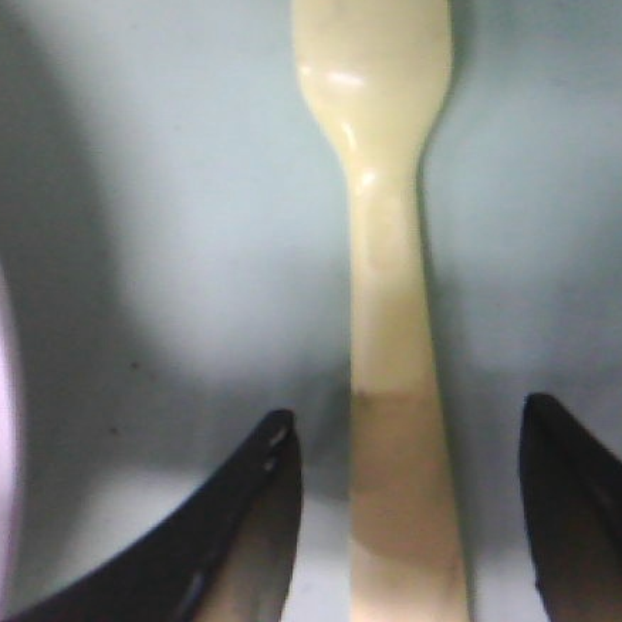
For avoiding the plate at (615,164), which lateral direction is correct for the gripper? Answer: Left
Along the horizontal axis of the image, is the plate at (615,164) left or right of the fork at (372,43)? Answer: Right
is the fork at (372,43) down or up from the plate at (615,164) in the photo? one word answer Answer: Up
